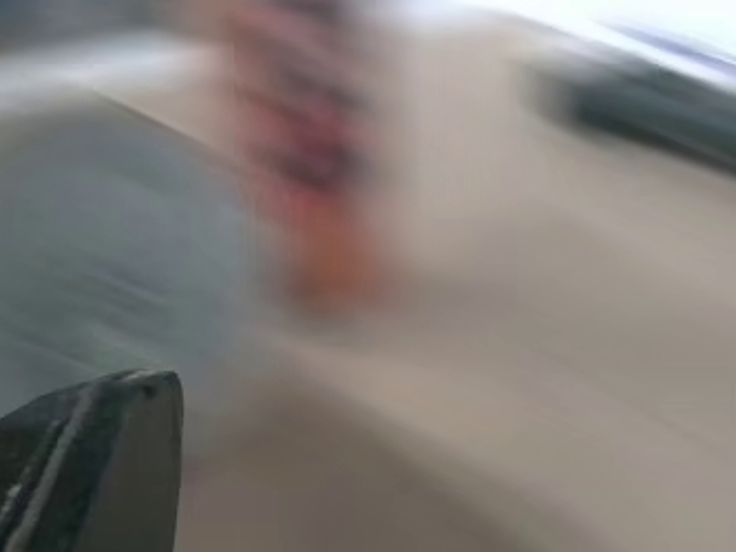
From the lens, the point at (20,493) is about 66 mm away.
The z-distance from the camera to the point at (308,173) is 329 mm.
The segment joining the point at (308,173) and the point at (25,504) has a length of 270 mm.
